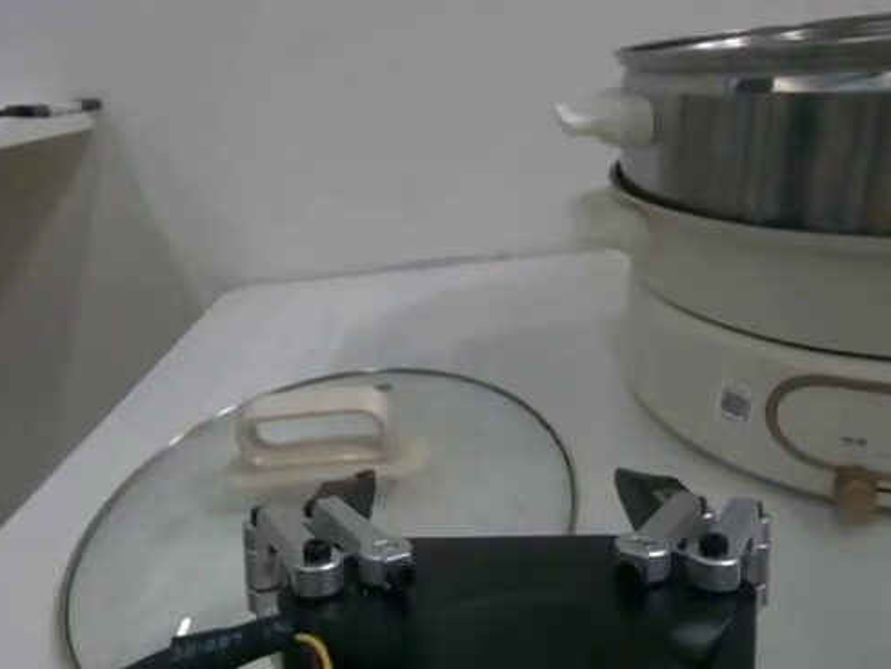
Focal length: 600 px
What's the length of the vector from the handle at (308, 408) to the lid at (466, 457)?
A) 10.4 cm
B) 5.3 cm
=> A) 10.4 cm
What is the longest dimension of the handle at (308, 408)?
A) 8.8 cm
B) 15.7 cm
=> A) 8.8 cm
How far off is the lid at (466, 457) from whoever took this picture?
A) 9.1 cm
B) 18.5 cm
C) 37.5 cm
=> C) 37.5 cm
